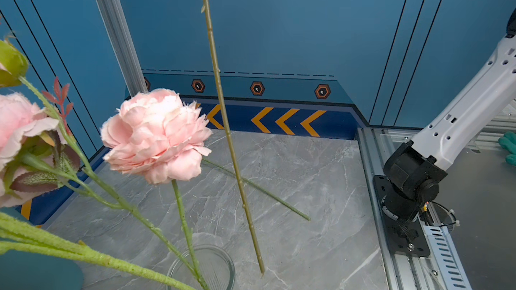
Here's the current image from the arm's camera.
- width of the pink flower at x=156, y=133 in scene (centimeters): 7.7
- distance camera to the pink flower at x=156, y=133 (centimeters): 17.1
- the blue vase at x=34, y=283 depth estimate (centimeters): 35.3
